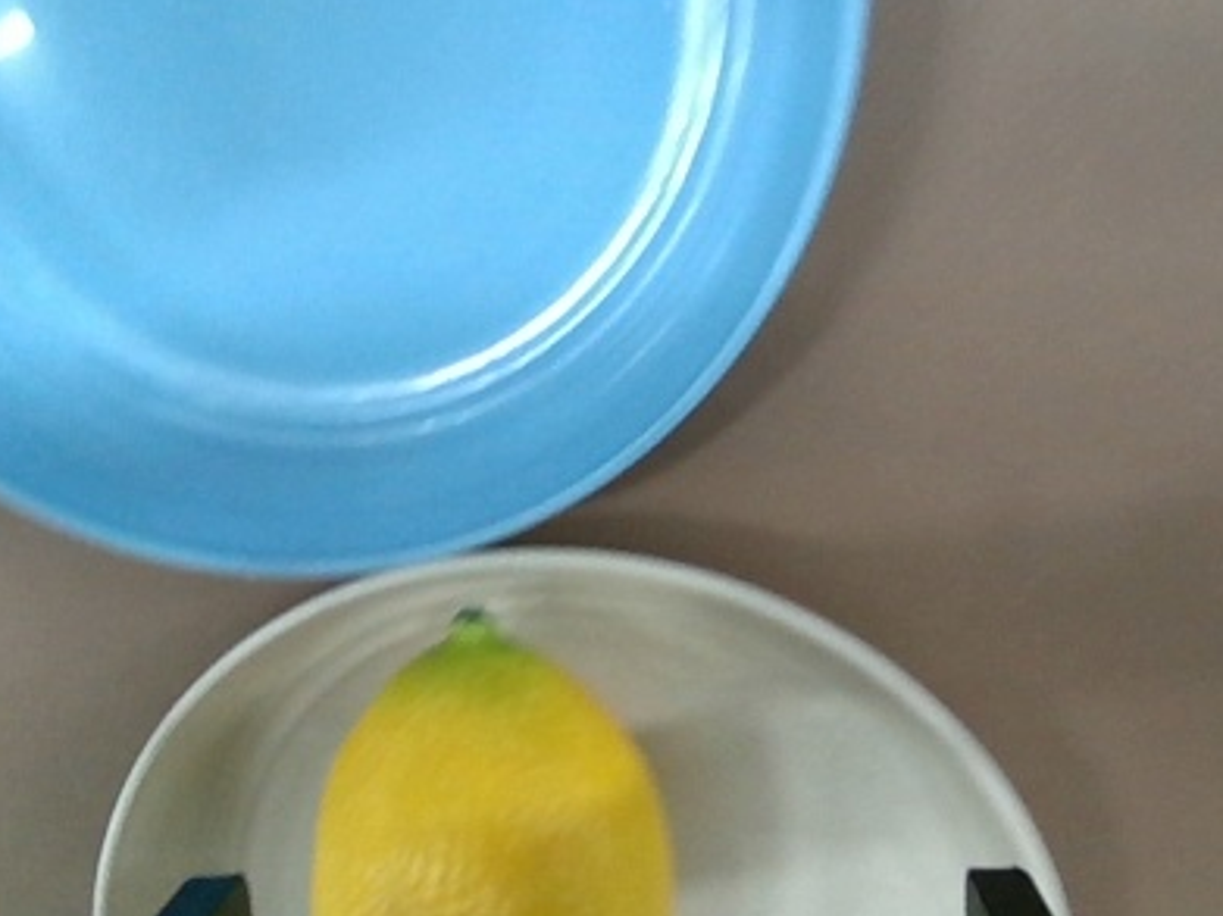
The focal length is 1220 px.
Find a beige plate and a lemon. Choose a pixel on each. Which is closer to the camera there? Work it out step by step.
Beige plate: pixel (861, 754), depth ≈ 23.2 cm
Lemon: pixel (492, 880), depth ≈ 20.0 cm
Comparison: 20.0 < 23.2
Closer: lemon
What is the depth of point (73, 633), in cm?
25.8
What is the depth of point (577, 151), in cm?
20.3
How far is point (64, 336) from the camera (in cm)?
22.1
